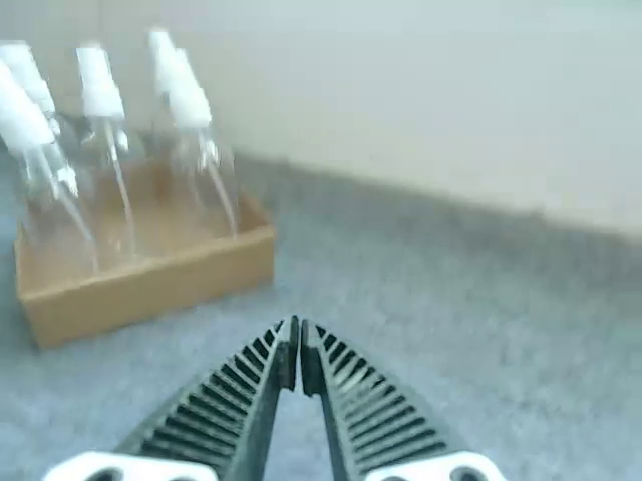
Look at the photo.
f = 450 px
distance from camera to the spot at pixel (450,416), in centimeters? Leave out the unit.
24.0
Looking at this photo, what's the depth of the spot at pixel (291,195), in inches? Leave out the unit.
16.8
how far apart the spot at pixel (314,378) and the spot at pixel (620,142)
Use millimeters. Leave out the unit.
368
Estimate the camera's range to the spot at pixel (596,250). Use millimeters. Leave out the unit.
372
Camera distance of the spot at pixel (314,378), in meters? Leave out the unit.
0.115
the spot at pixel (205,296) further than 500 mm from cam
no
